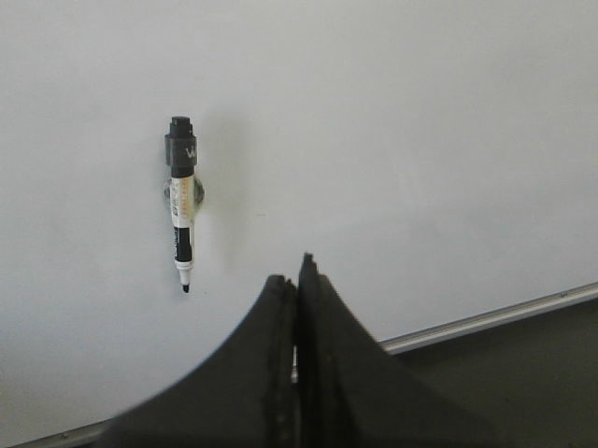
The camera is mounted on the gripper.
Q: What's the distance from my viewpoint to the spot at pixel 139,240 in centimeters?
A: 36.8 cm
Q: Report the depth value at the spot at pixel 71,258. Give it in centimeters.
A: 36.7 cm
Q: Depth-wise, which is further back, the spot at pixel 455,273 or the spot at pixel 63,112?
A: The spot at pixel 455,273
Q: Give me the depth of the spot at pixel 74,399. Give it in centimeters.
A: 41.3 cm
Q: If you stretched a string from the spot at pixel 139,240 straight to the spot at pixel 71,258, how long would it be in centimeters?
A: 5.5 cm
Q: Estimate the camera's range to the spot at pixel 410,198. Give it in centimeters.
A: 38.3 cm
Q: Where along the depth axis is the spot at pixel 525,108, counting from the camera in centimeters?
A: 36.8 cm
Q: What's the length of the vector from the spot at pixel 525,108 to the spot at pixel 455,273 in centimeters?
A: 15.0 cm
